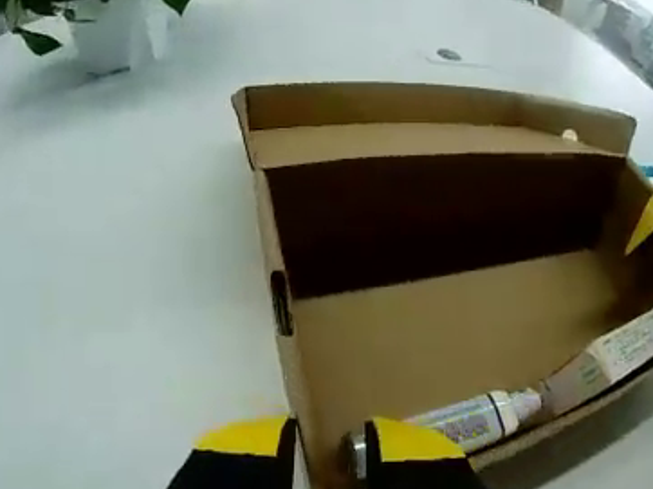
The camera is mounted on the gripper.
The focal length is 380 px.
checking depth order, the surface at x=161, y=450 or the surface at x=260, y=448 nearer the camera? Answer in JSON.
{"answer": "surface at x=260, y=448"}

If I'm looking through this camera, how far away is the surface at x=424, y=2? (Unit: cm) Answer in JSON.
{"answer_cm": 70.9}

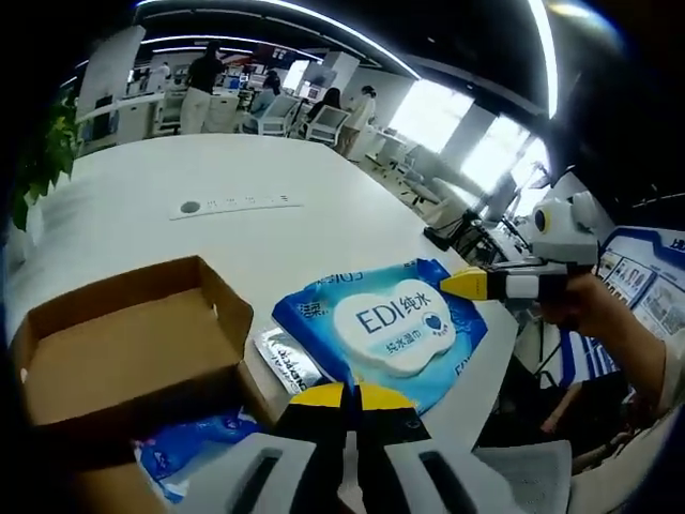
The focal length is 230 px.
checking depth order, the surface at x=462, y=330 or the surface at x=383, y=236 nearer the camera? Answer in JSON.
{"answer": "surface at x=462, y=330"}

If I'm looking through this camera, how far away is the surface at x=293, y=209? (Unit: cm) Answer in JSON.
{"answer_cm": 45.5}

